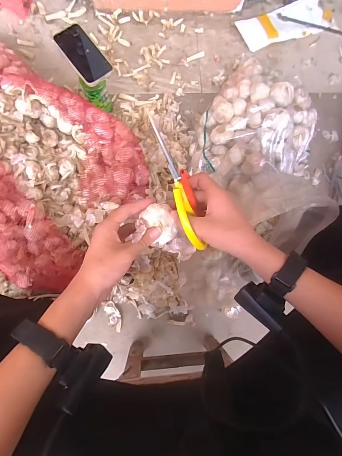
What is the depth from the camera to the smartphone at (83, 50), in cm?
62.6
